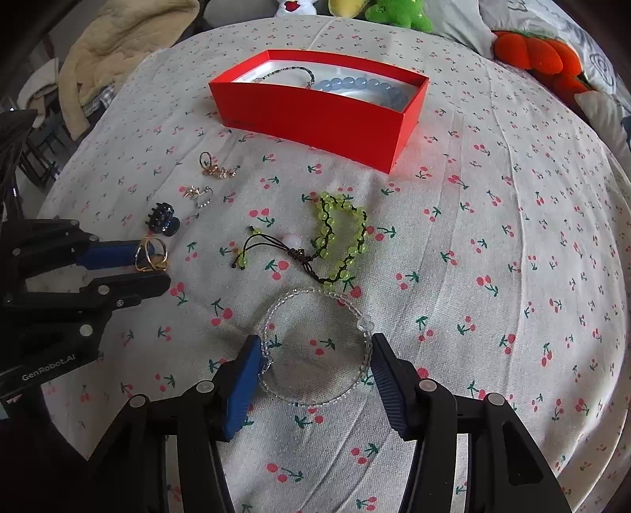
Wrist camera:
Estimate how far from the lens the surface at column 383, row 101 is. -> roughly 0.151 metres
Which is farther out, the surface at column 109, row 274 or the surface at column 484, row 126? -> the surface at column 484, row 126
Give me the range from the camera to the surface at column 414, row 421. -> roughly 0.062 metres
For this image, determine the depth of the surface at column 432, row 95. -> roughly 0.203 metres
